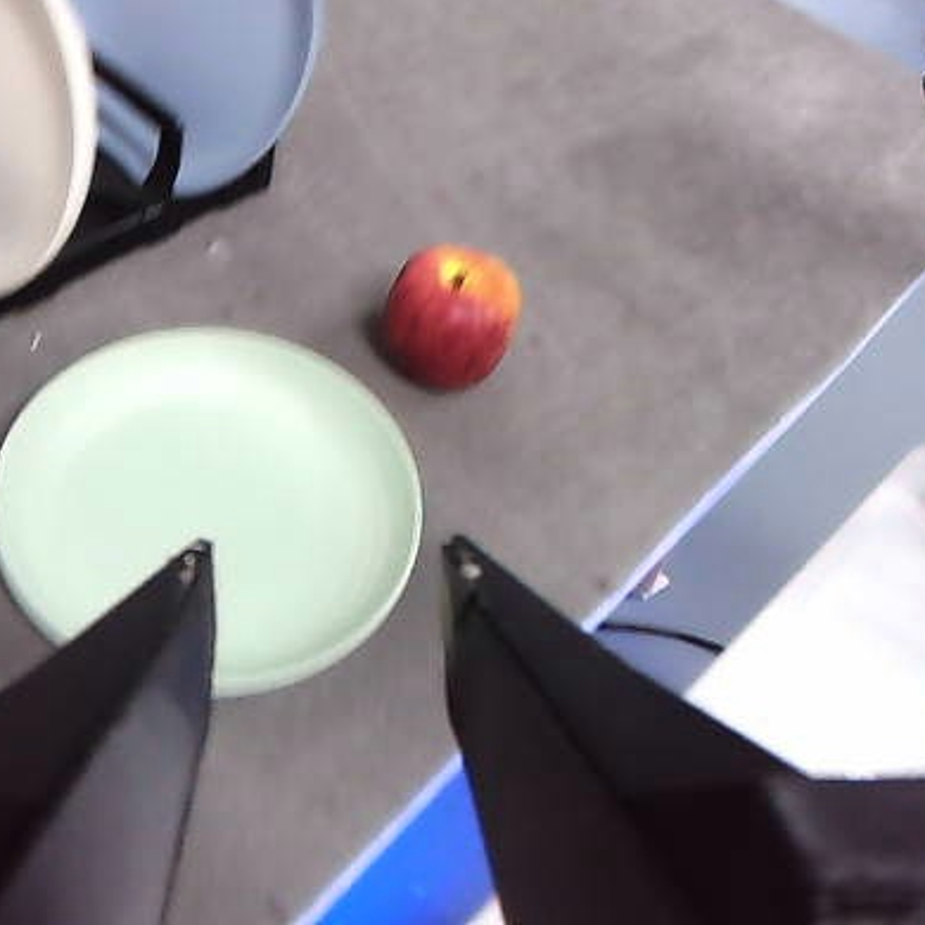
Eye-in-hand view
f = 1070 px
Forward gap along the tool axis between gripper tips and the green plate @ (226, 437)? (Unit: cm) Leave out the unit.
38.1
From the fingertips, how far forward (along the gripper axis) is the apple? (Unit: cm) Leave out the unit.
41.4
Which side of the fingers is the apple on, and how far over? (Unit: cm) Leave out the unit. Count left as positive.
-6.2
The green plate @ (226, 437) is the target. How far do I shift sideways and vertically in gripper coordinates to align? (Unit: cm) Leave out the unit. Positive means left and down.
5.3, 15.7
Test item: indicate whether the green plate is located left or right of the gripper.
left
